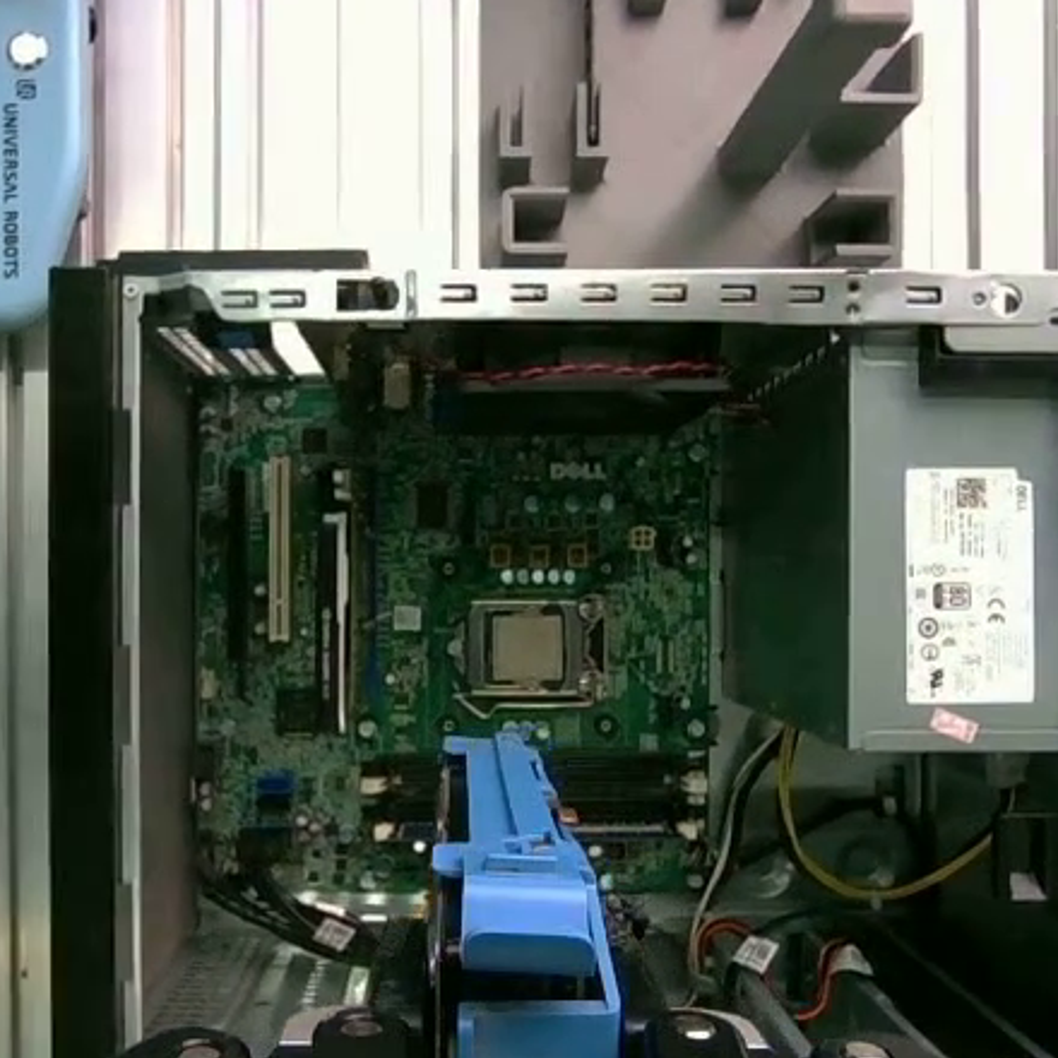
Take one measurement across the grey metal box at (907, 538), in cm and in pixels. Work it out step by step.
Physical span ~ 13.7 cm
Edge pixels: (907, 335), (907, 751)
Apparent span = 751 - 335 = 416 px
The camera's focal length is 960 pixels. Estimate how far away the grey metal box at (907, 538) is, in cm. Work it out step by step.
Distance from the camera = focal length * physical span / apparent span = 960 * 13.7 / 416 = 31.6 cm
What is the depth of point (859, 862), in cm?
46.0
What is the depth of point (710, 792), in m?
0.46
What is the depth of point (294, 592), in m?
0.45
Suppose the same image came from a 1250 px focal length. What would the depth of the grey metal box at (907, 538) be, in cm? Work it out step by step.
Distance from the camera = focal length * physical span / apparent span = 1250 * 13.7 / 416 = 41.2 cm
